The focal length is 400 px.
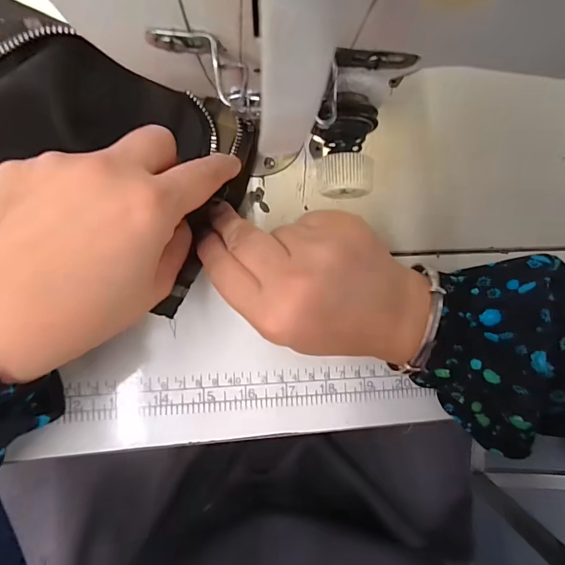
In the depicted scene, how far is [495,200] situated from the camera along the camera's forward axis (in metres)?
0.284

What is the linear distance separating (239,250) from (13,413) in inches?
4.68

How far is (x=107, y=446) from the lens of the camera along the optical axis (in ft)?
0.845

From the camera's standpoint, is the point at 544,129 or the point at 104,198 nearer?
the point at 104,198

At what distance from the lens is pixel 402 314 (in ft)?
0.705

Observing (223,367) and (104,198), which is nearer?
(104,198)

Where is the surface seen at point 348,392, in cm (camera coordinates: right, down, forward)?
(4.4, 7.2, 26.3)

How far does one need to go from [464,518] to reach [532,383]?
1.086ft

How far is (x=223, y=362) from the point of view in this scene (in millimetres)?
260

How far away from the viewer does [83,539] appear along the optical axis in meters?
0.394

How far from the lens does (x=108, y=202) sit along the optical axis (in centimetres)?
17.5

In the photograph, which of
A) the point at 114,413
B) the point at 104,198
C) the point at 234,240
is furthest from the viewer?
the point at 114,413

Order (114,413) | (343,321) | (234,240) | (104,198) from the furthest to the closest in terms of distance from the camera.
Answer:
(114,413), (234,240), (343,321), (104,198)

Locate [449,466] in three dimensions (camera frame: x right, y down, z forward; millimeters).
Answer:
(193, 211, 453)

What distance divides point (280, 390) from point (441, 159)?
7.56 inches

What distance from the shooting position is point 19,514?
0.394 m

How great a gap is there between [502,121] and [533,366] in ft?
0.584

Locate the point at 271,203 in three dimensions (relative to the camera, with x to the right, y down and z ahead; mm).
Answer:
(-6, -53, 262)

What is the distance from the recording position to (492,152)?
27.7 cm

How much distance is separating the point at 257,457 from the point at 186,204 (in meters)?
0.326

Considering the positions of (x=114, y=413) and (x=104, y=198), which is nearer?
(x=104, y=198)

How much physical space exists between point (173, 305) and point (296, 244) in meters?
0.078

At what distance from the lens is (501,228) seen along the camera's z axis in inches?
10.99
